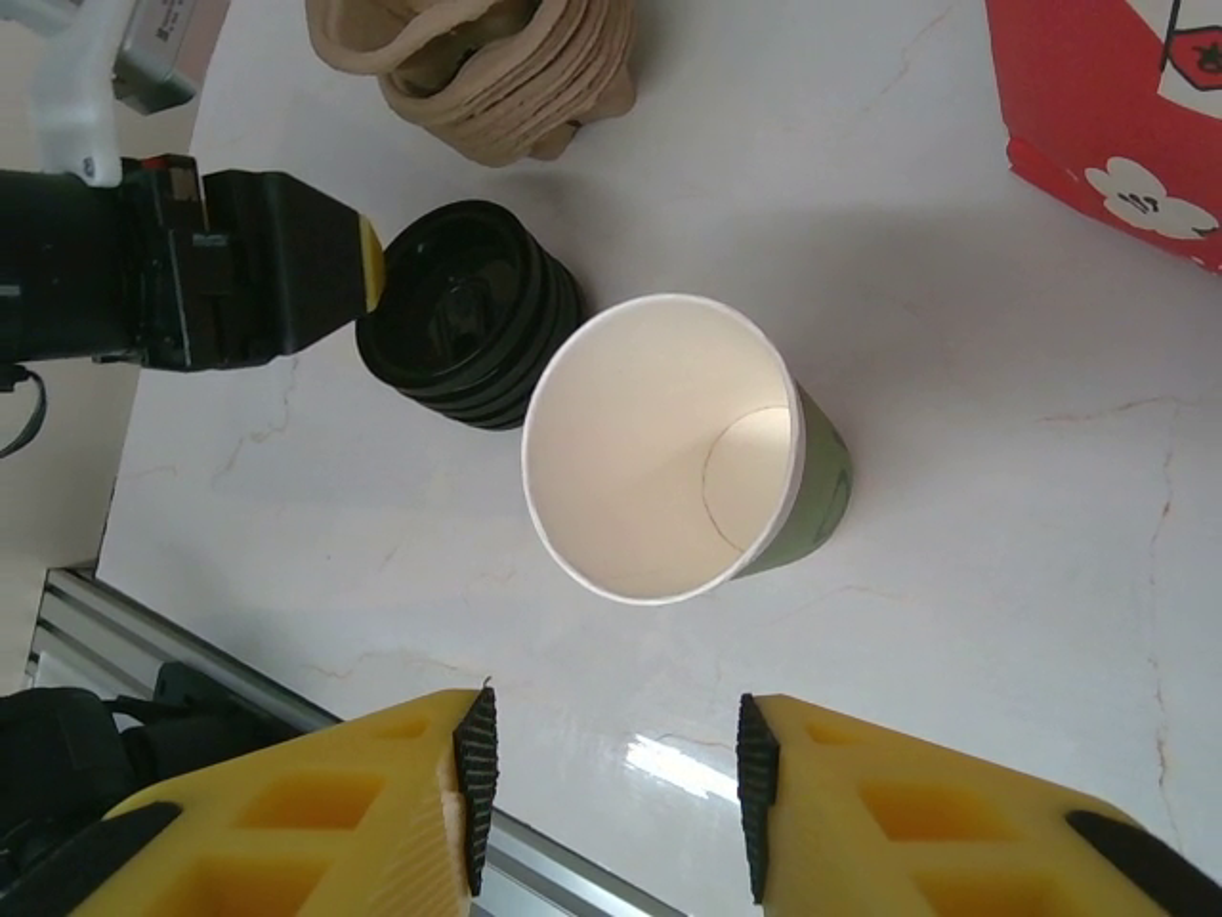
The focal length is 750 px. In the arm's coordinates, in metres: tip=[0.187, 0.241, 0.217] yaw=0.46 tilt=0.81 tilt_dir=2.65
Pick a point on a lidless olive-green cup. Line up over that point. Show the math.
Lidless olive-green cup: pixel (659, 449)
Where the gripper would land: (918, 634)
Error right in the picture ≈ -0.083 m
Error up in the picture ≈ 0.068 m
Picture right, in the arm's axes = (cos(yaw), sin(yaw)) = (cos(0.46), sin(0.46)) = (0.896, 0.444)
Picture up, in the arm's axes = (-sin(yaw), cos(yaw)) = (-0.444, 0.896)
Move = error right × picture right + error up × picture up = -0.083 × (0.896, 0.444) + 0.068 × (-0.444, 0.896) = (-0.105, 0.024) m
New position = tip + move = (0.187, 0.241) + (-0.105, 0.024) = (0.082, 0.265) m
Distance to move = √((-0.105)² + 0.024²) = 0.108 m
Lined up to begin with (within 0.02 m)? 0.108 ≥ 0.02, so no
